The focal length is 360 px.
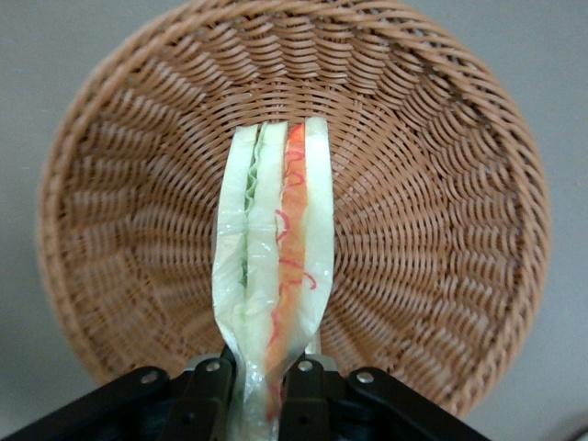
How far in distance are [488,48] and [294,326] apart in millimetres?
223

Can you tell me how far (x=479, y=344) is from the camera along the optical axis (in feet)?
0.722

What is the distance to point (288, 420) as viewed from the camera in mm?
86

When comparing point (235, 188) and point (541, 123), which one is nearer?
point (235, 188)

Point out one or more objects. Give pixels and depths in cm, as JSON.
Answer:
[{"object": "sandwich", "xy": [273, 276], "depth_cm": 13.6}]

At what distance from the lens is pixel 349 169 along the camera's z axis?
0.233 m

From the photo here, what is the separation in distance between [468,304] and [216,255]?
17.4 cm

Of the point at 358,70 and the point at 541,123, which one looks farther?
the point at 541,123

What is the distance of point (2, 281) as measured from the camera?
27.0 cm

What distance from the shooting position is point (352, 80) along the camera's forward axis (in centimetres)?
21.6

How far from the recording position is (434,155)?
0.231 metres

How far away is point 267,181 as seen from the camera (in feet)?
0.513

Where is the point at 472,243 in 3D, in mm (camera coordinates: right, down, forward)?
(113, 11, 228)

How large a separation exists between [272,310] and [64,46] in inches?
9.17

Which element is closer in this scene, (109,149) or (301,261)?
(301,261)

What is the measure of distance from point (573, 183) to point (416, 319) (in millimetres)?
146

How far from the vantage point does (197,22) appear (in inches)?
6.93

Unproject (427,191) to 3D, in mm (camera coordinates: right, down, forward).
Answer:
(87, -22, 236)
